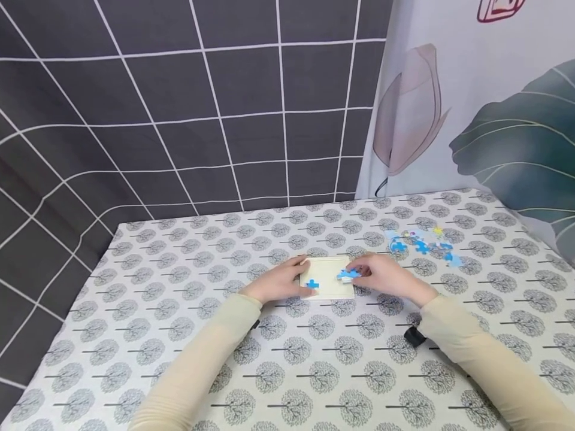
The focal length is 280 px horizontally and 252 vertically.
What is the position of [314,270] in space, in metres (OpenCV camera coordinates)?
(0.060, 0.133, 0.611)

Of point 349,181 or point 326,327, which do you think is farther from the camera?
point 349,181

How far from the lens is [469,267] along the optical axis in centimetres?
57.6

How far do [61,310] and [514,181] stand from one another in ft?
3.457

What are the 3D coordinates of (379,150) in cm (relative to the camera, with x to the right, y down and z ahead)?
(22.0, -17.4, 67.3)

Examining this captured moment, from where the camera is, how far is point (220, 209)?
2.478 feet

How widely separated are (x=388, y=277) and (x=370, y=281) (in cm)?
3.7

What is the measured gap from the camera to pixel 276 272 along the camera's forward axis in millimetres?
523

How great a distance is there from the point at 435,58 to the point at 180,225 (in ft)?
2.257

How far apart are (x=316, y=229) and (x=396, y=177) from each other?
253mm

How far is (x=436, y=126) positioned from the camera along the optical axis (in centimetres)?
61.0

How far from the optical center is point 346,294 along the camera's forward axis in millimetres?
561

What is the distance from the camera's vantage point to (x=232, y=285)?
23.52 inches

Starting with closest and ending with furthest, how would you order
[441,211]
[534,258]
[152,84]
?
[152,84] → [534,258] → [441,211]

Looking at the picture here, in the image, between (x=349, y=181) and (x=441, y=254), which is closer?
(x=441, y=254)

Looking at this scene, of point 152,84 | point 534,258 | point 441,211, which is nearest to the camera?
point 152,84

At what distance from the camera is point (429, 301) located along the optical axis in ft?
1.409

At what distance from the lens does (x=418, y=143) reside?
24.98 inches

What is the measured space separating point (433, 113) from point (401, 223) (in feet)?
0.919

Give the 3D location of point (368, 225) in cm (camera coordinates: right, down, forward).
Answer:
(19.8, 2.9, 68.8)

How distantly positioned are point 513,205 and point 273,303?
0.638 metres

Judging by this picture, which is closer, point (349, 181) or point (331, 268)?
point (331, 268)

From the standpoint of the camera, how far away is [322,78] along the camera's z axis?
515 mm
